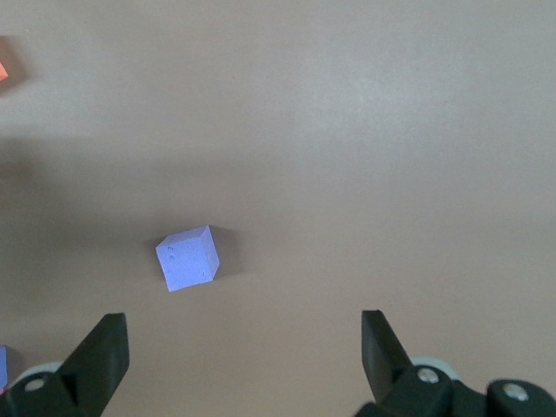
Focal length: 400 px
- Say whether the arm needs to shift left or right to align with the loose purple block located at column 188, row 256.
- Left.
- what is distance of the loose purple block located at column 188, row 256 to the camera
[cm]
- 49.7 cm.
